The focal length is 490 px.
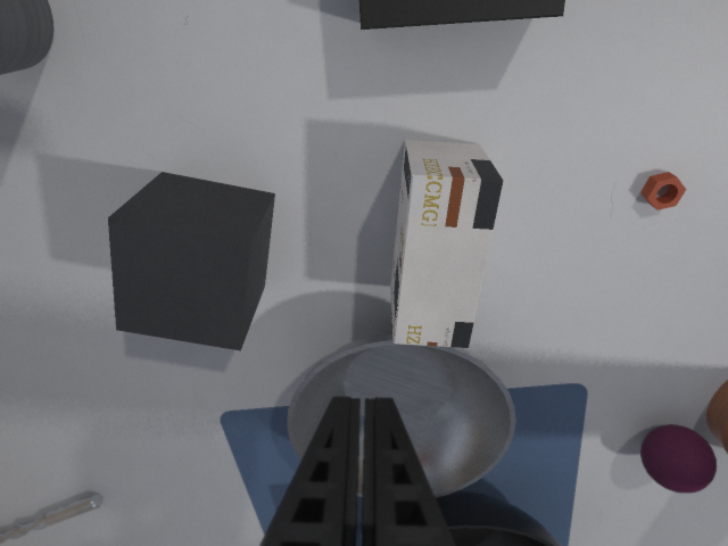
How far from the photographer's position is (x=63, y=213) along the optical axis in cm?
27.1

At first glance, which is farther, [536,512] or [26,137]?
[536,512]

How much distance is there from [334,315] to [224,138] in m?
0.120

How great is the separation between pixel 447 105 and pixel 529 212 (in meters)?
0.074

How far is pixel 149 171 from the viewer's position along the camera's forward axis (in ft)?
0.845

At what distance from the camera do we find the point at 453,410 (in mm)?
326

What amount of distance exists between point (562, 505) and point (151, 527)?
1.113 ft

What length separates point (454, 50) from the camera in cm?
22.5

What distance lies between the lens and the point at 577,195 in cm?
25.8

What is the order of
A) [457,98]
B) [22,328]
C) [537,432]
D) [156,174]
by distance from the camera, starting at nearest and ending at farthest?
[457,98], [156,174], [22,328], [537,432]

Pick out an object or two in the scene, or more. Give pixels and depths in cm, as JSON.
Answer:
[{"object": "cube", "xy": [190, 259], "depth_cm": 21.5}, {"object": "box", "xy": [441, 241], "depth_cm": 21.3}, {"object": "nut", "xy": [668, 197], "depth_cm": 25.3}, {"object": "ball", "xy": [678, 458], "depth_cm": 30.9}, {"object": "bowl", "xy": [428, 399], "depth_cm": 32.8}]

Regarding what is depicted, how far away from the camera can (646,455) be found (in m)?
0.325

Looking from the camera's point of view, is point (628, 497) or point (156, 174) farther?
point (628, 497)

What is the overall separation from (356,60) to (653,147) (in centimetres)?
15.3

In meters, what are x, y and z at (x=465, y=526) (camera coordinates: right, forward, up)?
(0.065, 0.313, -0.162)

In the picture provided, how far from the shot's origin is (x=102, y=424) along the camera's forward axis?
35.4cm

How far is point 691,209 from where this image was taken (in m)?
0.261

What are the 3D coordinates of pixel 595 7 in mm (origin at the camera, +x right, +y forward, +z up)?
(101, 215, 116)
